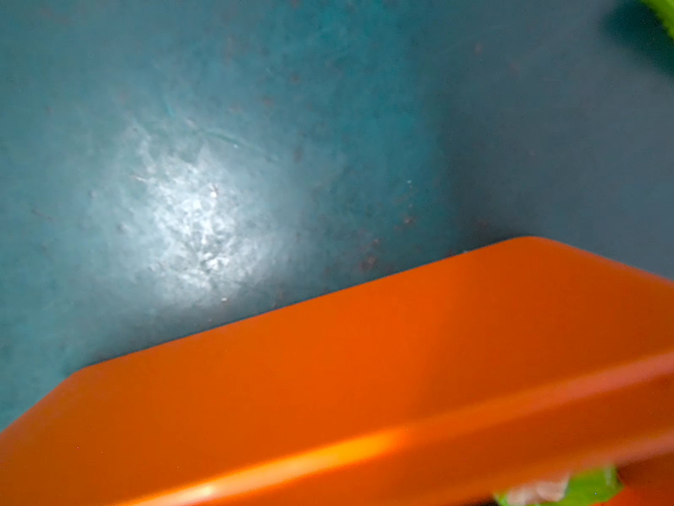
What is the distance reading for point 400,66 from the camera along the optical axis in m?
0.080

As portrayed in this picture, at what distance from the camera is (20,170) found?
0.078 metres

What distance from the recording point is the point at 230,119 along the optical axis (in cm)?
8.0

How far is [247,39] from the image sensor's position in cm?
7.5

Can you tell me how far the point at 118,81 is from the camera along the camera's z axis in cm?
7.5

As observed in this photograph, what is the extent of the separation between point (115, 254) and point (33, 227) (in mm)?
24

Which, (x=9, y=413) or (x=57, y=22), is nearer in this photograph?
(x=57, y=22)

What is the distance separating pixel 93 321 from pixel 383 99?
113 millimetres

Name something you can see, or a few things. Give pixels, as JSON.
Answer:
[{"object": "box wall", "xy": [357, 373]}]

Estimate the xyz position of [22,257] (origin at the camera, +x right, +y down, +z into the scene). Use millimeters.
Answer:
(-98, 1, 83)

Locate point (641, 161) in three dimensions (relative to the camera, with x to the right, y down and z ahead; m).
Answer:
(0.096, -0.027, 0.093)

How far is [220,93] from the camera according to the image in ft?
0.255

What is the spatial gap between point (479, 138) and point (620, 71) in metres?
0.044

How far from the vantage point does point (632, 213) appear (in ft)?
0.318

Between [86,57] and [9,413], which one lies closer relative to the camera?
[86,57]

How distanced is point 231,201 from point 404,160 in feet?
0.176

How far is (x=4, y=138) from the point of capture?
0.075 metres
